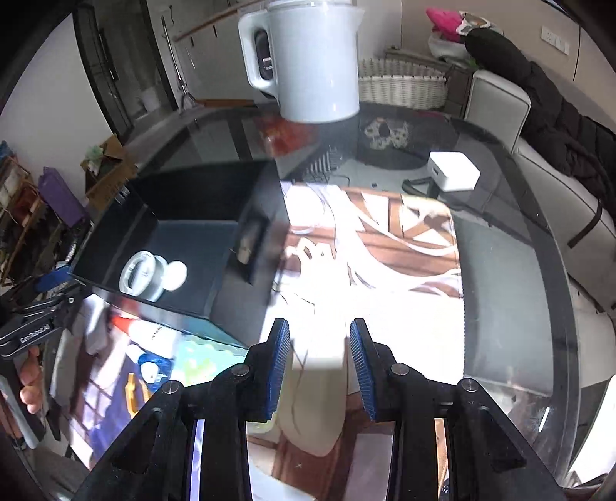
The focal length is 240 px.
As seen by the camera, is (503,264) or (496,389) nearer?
(496,389)

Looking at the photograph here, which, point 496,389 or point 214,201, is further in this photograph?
point 214,201

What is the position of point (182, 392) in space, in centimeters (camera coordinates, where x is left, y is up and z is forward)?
(4.4, -4.1, 5.9)

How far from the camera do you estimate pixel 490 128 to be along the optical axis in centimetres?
46.4

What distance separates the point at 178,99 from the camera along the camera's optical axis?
60.96 inches

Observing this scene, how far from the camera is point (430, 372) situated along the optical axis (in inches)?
5.37

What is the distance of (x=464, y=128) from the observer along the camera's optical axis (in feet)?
1.060

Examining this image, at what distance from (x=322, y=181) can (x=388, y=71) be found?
37.92 inches

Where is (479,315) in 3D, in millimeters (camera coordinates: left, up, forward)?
(-127, -38, 153)

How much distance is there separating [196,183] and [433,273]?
214mm

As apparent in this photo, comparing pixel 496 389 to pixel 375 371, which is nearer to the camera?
pixel 375 371

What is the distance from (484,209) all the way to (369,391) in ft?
0.793

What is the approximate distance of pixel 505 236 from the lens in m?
0.192

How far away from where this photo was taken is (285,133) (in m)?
0.314

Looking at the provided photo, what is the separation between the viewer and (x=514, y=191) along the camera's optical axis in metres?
0.230

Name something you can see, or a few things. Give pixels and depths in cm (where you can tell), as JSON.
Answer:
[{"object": "white kettle", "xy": [308, 62]}, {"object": "printed mat", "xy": [385, 250], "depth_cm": 18.9}, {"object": "white cube", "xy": [454, 172], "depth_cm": 21.3}]

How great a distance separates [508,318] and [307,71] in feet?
1.280

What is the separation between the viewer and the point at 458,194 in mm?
224
